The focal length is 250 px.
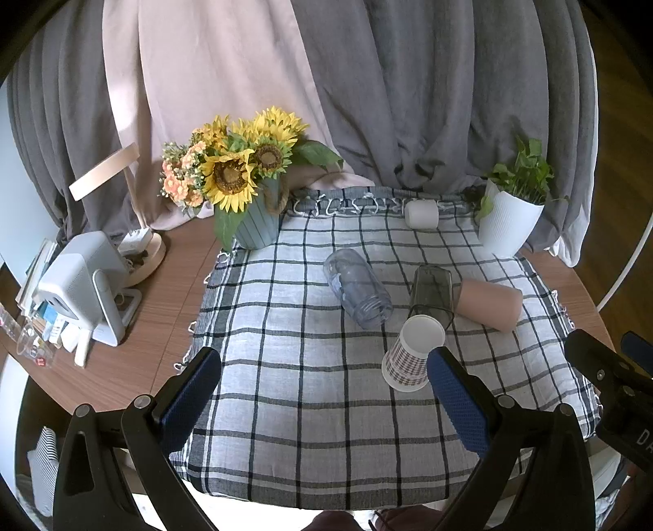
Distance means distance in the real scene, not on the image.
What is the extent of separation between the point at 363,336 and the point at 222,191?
0.988ft

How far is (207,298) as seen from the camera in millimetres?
422

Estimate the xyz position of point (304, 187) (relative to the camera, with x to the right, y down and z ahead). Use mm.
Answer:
(-50, -223, 601)

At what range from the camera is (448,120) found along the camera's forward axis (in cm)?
37.8

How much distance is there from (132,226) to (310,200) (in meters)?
0.553

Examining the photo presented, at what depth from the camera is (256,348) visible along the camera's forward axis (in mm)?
351

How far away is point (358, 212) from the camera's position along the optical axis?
0.579 metres

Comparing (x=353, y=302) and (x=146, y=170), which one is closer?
(x=353, y=302)

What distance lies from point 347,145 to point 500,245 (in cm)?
42.3

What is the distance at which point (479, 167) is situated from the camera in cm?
51.3

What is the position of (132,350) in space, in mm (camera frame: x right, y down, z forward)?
(-352, 137, 347)

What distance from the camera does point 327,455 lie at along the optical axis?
242mm

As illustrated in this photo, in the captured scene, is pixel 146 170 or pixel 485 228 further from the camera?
pixel 146 170

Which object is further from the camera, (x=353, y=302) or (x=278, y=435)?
(x=353, y=302)

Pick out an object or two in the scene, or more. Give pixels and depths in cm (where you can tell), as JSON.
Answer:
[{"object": "small white cup", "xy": [421, 214], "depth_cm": 49.0}, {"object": "plaid paper cup", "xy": [411, 354]}, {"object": "pink cup", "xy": [489, 304], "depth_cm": 30.8}, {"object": "sunflower vase", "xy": [257, 223], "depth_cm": 45.9}, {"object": "clear bluish cup", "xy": [358, 287]}, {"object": "white plant pot", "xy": [508, 225], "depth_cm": 37.4}]

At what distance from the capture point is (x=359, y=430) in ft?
0.860

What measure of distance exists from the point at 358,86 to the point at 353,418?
542 mm

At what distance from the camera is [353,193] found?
58.6cm
